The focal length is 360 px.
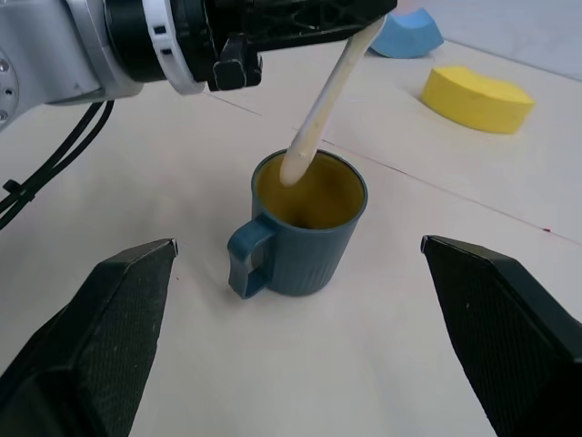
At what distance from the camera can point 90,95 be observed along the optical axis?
174mm

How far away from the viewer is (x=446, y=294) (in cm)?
9.0

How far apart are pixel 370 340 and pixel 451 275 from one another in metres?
0.187

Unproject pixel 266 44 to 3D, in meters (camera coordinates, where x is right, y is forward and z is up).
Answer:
(-0.008, 0.167, 0.082)

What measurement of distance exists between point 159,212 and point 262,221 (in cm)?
14.7

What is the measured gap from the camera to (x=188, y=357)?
243mm

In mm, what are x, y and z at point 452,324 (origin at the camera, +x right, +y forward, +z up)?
(41, 87, -26)

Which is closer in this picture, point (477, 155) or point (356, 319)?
point (356, 319)

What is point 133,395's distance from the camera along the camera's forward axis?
0.075 m

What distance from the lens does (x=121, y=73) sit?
17.2 centimetres

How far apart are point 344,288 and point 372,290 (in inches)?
0.89

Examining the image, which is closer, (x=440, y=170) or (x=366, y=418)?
(x=366, y=418)

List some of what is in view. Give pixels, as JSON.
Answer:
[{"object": "mug", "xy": [308, 223]}]

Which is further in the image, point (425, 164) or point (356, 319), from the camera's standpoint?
point (425, 164)

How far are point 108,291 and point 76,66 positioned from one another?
13.9cm

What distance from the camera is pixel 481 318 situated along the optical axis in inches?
2.92

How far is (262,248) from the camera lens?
240 mm

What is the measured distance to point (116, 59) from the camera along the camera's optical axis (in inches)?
6.61
